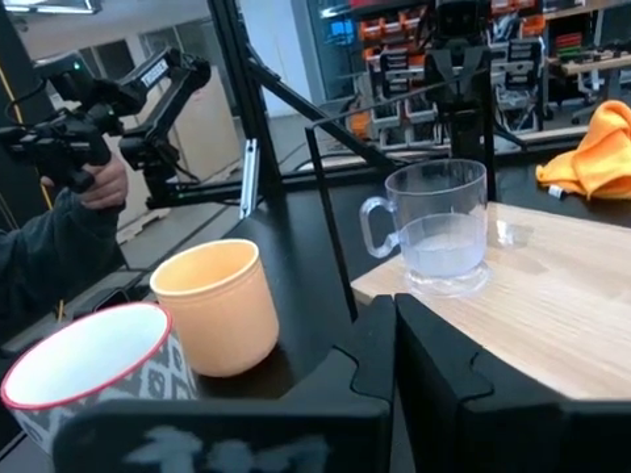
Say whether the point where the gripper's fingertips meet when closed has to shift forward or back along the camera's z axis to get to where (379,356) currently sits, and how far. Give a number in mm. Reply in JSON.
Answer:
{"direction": "back", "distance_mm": 38}

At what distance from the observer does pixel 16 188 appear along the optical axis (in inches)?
90.23

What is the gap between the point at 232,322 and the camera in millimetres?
328

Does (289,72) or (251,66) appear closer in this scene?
(251,66)

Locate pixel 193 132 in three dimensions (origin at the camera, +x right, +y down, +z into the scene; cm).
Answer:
(-97.4, -84.5, 352.0)

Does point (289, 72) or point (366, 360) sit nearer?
point (366, 360)

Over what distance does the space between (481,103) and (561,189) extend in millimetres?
159

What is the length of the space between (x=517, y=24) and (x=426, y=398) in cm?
232.6

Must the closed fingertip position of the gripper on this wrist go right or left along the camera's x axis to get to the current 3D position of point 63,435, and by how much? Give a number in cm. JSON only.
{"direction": "left", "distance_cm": 4.1}

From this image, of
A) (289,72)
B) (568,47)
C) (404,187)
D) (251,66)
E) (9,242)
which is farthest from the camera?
(289,72)

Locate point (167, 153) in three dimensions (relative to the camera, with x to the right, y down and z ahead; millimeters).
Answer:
(-284, -161, 845)

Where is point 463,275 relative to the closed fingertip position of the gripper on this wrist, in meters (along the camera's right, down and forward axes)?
(0.091, 0.010, 0.201)

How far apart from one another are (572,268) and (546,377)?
11.8 cm

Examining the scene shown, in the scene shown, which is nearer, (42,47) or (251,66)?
(251,66)

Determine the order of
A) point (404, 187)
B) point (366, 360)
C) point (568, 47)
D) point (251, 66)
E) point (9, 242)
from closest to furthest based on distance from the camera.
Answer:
1. point (366, 360)
2. point (404, 187)
3. point (251, 66)
4. point (9, 242)
5. point (568, 47)

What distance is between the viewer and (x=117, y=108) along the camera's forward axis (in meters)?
0.760

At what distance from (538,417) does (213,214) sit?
349.1 cm

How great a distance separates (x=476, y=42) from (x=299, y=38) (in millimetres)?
4701

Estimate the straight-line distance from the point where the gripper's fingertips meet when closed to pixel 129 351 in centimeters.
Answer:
19.7

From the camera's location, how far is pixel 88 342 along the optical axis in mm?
258

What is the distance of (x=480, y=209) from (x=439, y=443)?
0.250m

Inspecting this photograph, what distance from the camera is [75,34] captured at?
3.826m

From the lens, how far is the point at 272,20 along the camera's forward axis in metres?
4.661

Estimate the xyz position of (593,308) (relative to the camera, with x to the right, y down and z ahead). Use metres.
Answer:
(0.176, 0.045, 0.254)

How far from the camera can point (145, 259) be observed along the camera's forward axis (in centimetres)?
288.9

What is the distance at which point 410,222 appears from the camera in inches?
11.59

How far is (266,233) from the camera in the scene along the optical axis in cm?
62.7
